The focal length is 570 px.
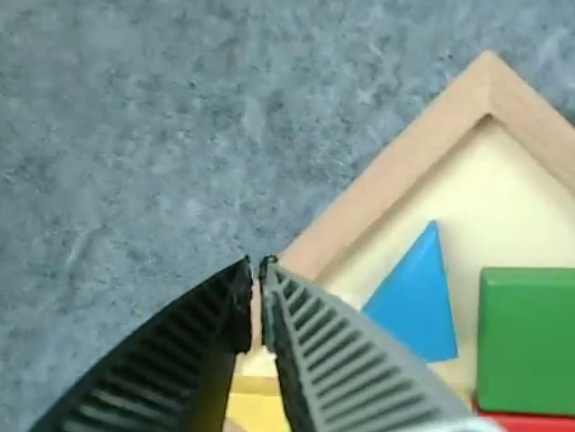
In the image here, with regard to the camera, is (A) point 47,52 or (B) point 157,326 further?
(A) point 47,52

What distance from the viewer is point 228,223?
0.155 metres

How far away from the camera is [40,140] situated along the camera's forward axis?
15.9 cm

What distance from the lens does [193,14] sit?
14.3 cm

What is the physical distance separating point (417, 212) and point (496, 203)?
0.019 metres

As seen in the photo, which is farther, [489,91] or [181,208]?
[181,208]

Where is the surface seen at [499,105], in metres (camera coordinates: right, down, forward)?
(0.047, -0.025, 0.127)

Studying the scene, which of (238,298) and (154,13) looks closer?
(238,298)

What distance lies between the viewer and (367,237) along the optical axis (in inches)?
5.71

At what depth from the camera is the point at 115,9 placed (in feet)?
0.480

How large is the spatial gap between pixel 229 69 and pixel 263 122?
0.016 meters

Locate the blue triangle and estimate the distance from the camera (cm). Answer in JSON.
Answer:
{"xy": [417, 293], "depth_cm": 14.0}

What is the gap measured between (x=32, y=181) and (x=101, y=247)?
0.027 m

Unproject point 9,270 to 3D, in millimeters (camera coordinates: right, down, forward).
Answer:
(-82, 16, 170)

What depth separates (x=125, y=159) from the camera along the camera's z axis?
15.6 centimetres

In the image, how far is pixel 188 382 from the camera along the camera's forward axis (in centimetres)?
9.4

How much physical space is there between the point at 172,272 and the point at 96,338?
0.107ft

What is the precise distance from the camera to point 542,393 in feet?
0.460
